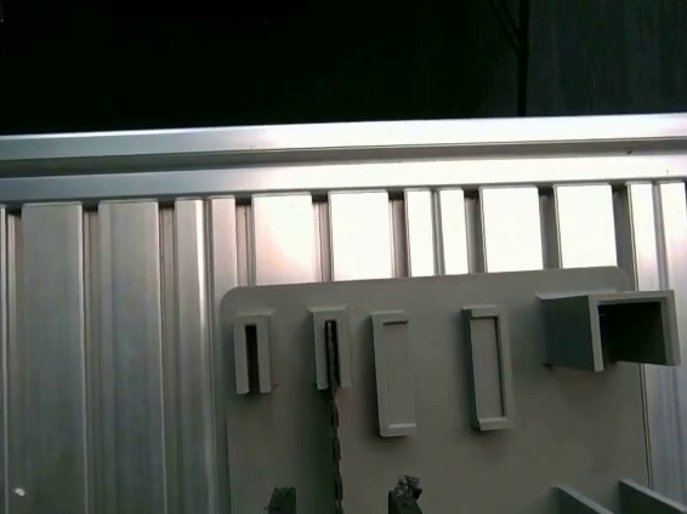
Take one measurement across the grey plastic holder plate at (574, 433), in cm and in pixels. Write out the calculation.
Physical size ≈ 21.0 cm
Edges: (229, 439), (642, 416)
Apparent size = √((642 − 229)² + (439 − 416)²) = 414 px
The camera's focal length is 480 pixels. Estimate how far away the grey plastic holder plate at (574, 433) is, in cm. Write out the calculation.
Depth = focal length × physical size ÷ apparent size = 480 × 21.0 ÷ 414 = 24.3 cm
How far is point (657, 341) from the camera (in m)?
0.211
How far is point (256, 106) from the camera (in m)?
1.062
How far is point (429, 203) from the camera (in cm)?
25.1
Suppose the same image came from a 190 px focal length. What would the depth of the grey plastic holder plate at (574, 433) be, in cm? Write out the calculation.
Depth = focal length × physical size ÷ apparent size = 190 × 21.0 ÷ 414 = 9.6 cm
